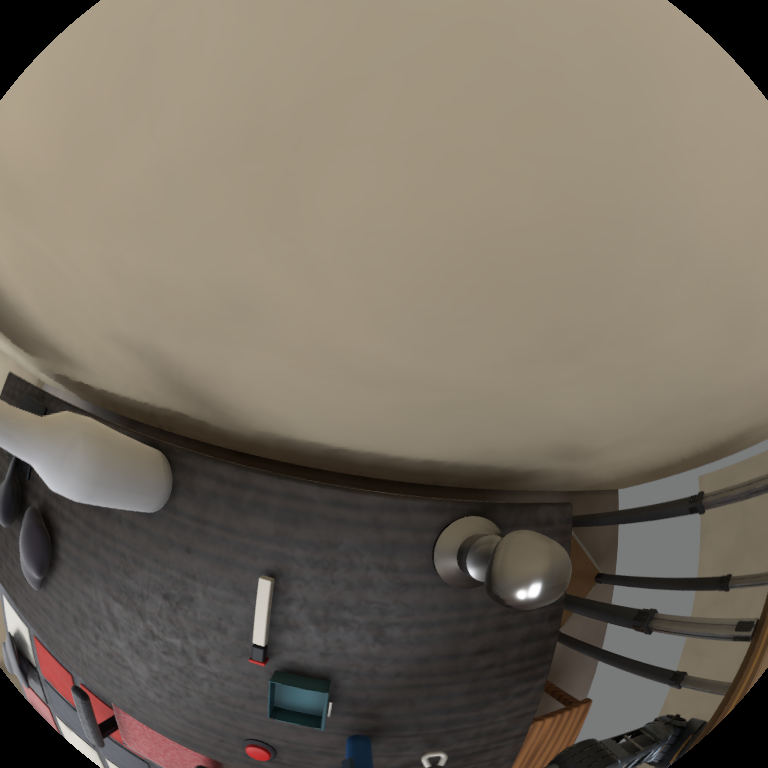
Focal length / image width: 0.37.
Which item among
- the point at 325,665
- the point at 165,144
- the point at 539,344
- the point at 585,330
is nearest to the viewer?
the point at 165,144

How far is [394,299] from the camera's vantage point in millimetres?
241

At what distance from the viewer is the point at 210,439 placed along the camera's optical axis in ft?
3.91

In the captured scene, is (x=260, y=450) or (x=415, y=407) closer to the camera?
(x=415, y=407)

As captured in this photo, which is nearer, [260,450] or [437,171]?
[437,171]

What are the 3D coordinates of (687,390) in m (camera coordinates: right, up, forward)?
(0.483, -0.010, 0.274)

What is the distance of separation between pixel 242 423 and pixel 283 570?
416 millimetres

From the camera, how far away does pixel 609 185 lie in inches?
4.15

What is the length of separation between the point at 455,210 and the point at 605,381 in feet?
1.00

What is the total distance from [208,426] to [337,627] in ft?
2.57

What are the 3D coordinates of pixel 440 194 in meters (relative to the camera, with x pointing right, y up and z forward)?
(0.034, 0.115, 0.146)

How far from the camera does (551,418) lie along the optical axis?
0.43 m

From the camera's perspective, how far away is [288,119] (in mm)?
105

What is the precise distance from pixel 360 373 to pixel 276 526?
44.8cm

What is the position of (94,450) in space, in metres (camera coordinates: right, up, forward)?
(-0.532, -0.122, 0.326)

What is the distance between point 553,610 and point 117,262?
1103mm

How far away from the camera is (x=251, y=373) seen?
422mm

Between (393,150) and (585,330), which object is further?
(585,330)

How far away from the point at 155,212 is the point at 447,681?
97.7 centimetres

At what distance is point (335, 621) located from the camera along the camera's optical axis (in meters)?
0.49

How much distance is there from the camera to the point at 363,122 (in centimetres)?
10.8

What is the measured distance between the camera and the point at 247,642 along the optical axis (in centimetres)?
43.0

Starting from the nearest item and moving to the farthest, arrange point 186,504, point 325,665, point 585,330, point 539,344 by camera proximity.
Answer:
point 585,330
point 539,344
point 325,665
point 186,504
